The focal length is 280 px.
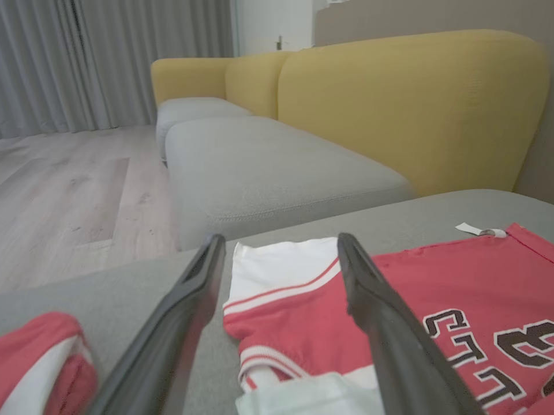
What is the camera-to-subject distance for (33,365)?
16.1 cm

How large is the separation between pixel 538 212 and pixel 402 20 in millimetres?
977

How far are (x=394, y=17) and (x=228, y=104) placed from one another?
4.013ft

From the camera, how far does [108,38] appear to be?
9.278 feet

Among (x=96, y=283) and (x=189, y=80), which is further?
(x=189, y=80)

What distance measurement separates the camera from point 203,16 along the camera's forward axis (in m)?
3.07

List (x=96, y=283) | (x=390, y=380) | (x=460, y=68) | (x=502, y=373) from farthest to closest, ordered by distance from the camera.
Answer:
(x=460, y=68), (x=96, y=283), (x=502, y=373), (x=390, y=380)

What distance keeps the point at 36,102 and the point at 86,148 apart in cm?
106.9

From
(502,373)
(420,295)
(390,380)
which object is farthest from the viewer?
(420,295)

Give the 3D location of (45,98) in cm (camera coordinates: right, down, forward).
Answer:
(-231.3, -109.8, 279.4)

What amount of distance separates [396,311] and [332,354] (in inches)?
5.93

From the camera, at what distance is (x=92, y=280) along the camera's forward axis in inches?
12.81

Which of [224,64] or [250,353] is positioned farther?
[224,64]

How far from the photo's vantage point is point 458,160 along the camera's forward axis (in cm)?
67.4

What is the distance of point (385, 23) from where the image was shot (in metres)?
1.18

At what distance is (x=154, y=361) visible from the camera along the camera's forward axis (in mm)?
58

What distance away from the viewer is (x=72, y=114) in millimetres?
2934

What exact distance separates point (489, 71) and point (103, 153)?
2.40 meters

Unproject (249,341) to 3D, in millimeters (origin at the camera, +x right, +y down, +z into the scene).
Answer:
(-21, 100, 204)

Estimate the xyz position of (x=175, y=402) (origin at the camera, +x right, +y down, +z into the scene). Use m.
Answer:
(-0.022, 0.042, 0.058)

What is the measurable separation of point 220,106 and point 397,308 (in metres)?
2.00

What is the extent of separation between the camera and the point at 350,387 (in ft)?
0.57

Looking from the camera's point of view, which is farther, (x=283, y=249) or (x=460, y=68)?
(x=460, y=68)
